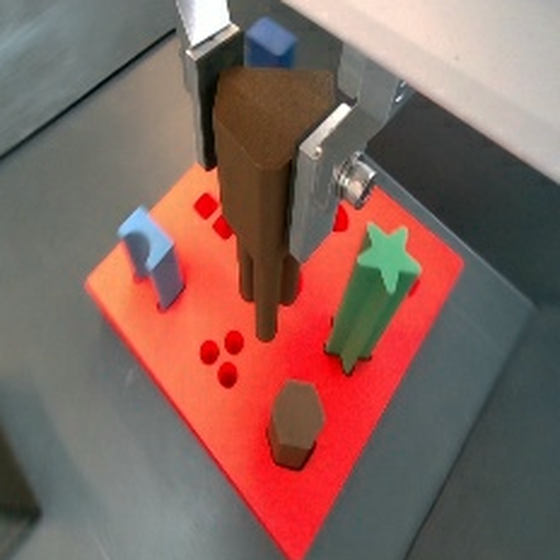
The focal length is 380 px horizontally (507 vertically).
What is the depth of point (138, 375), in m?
0.338
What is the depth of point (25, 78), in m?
0.437
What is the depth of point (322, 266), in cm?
32.0
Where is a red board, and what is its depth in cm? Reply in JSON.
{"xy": [225, 389], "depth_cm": 28.2}
